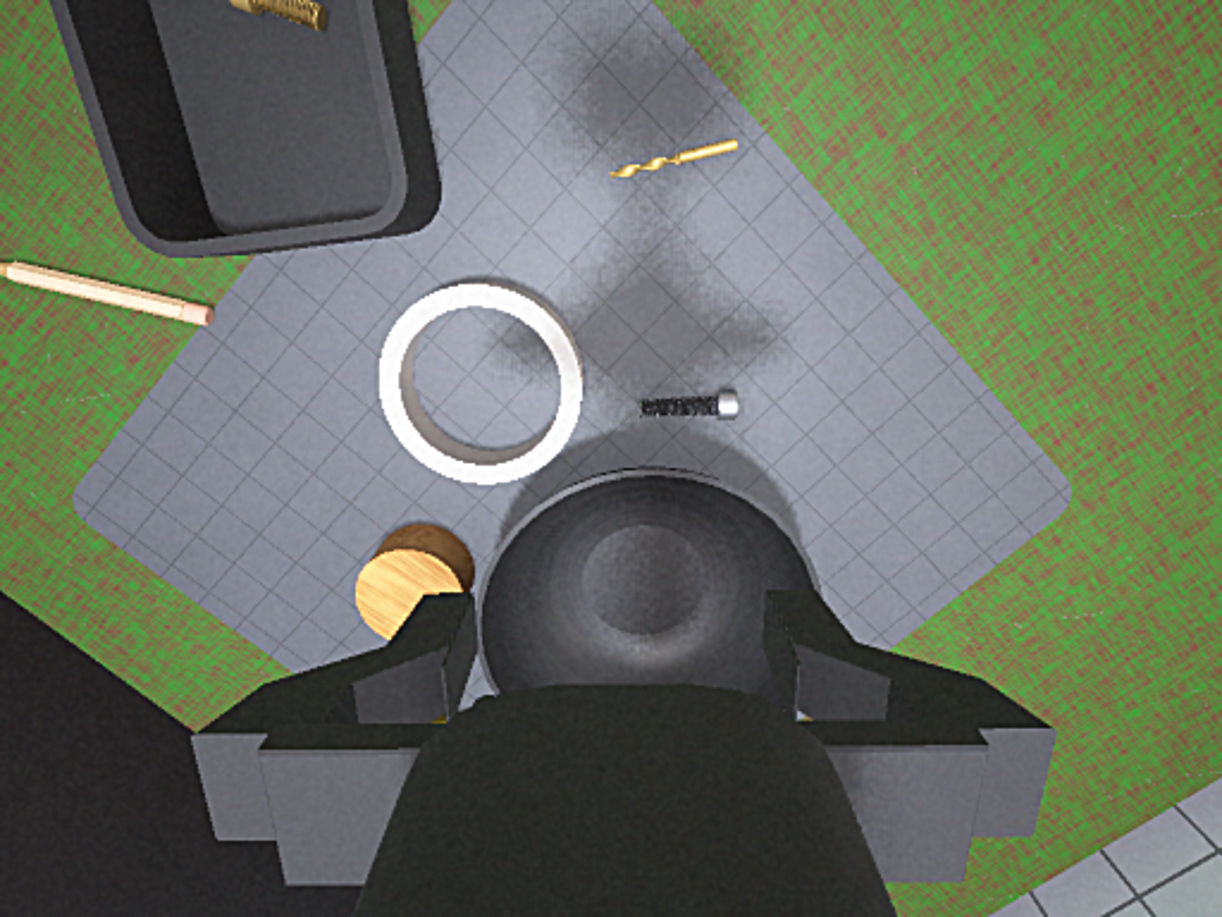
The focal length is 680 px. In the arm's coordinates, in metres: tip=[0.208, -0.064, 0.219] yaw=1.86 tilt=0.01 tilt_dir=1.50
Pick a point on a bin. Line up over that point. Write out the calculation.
Bin: at (254, 122)
Where the gripper would land: (613, 394)
Offset right in the picture ≈ -0.157 m
Offset up in the picture ≈ 0.126 m
Picture right, in the arm's axes = (cos(yaw), sin(yaw)) = (cos(1.86), sin(1.86)) = (-0.285, 0.958)
Picture up, in the arm's axes = (-sin(yaw), cos(yaw)) = (-0.958, -0.285)
Move = offset right × picture right + offset up × picture up = -0.157 × (-0.285, 0.958) + 0.126 × (-0.958, -0.285) = (-0.076, -0.186) m
Goal = tip + move = (0.208, -0.064) + (-0.076, -0.186) = (0.132, -0.250) m
Distance to move = √((-0.076)² + (-0.186)²) = 0.201 m
Lined up before moving (within 0.02 m)? 0.201 ≥ 0.02, so no
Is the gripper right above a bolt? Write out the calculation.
Bolt: at (693, 407)
Where the gripper would land: (613, 394)
Offset right in the picture ≈ 0.039 m
Offset up in the picture ≈ -0.004 m
Picture right, in the arm's axes = (cos(yaw), sin(yaw)) = (cos(1.86), sin(1.86)) = (-0.285, 0.958)
Picture up, in the arm's axes = (-sin(yaw), cos(yaw)) = (-0.958, -0.285)
Move = offset right × picture right + offset up × picture up = 0.039 × (-0.285, 0.958) + (-0.004) × (-0.958, -0.285) = (-0.007, 0.039) m
Goal = tip + move = (0.208, -0.064) + (-0.007, 0.039) = (0.201, -0.025) m
Distance to move = √((-0.007)² + 0.039²) = 0.040 m
Lined up (within 0.02 m)? 0.040 ≥ 0.02, so no
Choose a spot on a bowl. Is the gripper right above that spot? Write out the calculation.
Bowl: at (638, 586)
Where the gripper would land: (613, 394)
Offset right in the picture ≈ 0.013 m
Offset up in the picture ≈ -0.107 m
Picture right, in the arm's axes = (cos(yaw), sin(yaw)) = (cos(1.86), sin(1.86)) = (-0.285, 0.958)
Picture up, in the arm's axes = (-sin(yaw), cos(yaw)) = (-0.958, -0.285)
Move = offset right × picture right + offset up × picture up = 0.013 × (-0.285, 0.958) + (-0.107) × (-0.958, -0.285) = (0.099, 0.043) m
Goal = tip + move = (0.208, -0.064) + (0.099, 0.043) = (0.307, -0.021) m
Distance to move = √(0.099² + 0.043²) = 0.108 m
Lined up (within 0.02 m)? 0.108 ≥ 0.02, so no
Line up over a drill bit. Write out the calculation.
Drill bit: at (679, 158)
Where the gripper would land: (613, 394)
Offset right in the picture ≈ 0.031 m
Offset up in the picture ≈ 0.109 m
Picture right, in the arm's axes = (cos(yaw), sin(yaw)) = (cos(1.86), sin(1.86)) = (-0.285, 0.958)
Picture up, in the arm's axes = (-sin(yaw), cos(yaw)) = (-0.958, -0.285)
Move = offset right × picture right + offset up × picture up = 0.031 × (-0.285, 0.958) + 0.109 × (-0.958, -0.285) = (-0.113, -0.001) m
Goal = tip + move = (0.208, -0.064) + (-0.113, -0.001) = (0.095, -0.065) m
Distance to move = √((-0.113)² + (-0.001)²) = 0.113 m
Lined up before moving (within 0.02 m)? 0.113 ≥ 0.02, so no
